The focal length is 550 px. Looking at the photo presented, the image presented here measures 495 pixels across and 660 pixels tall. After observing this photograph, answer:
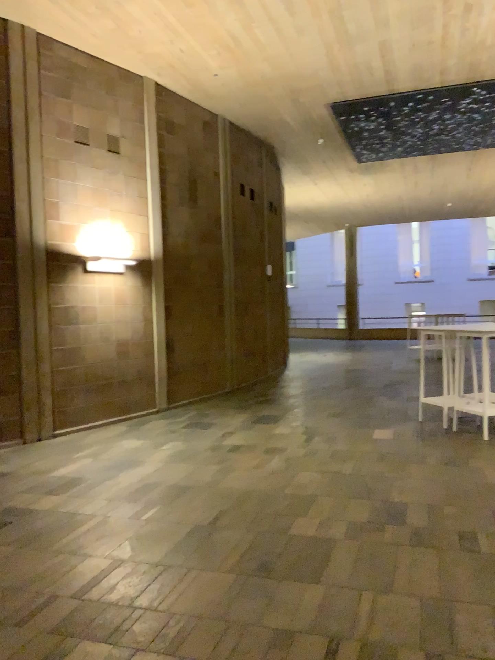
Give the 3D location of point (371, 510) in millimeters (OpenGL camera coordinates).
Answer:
(873, -1312, -3848)

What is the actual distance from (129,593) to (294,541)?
1.05 meters

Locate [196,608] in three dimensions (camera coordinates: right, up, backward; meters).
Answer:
(-0.25, -1.39, -2.68)

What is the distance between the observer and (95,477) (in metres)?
4.81

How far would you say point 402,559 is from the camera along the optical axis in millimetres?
3107

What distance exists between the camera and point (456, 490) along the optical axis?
419 cm

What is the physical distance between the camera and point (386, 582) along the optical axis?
2859 millimetres

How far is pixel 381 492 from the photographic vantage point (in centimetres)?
419

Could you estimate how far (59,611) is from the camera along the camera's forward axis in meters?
2.70

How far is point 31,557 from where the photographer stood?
333 centimetres

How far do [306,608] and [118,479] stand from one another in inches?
97.9

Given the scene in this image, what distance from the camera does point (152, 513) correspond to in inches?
155

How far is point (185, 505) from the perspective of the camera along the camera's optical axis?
4059mm

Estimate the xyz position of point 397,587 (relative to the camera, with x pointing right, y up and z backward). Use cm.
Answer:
(77, -135, -281)
